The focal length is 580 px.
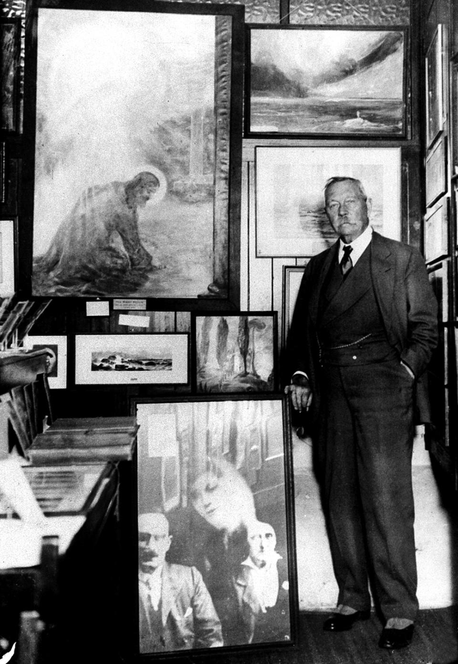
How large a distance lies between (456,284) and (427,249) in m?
0.39

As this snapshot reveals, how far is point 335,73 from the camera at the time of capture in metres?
2.79

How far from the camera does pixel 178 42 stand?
8.88 feet

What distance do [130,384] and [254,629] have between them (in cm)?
122

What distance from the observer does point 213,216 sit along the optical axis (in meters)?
2.74

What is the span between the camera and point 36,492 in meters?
1.61

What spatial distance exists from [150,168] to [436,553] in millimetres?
2294

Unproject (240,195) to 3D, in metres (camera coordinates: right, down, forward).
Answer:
(0.06, -0.65, 2.74)

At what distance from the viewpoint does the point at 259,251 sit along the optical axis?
9.16ft

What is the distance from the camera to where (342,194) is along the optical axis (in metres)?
2.63

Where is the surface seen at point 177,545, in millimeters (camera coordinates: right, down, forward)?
(-227, 944, 2551)

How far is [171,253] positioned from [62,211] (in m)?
0.54

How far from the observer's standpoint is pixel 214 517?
259cm

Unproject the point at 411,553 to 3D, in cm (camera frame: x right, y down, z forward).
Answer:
(79, 96, 250)

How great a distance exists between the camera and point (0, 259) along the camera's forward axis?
271 cm

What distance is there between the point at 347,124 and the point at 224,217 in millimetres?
749

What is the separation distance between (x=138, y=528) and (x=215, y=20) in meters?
2.35

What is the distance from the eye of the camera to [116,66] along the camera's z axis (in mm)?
2689
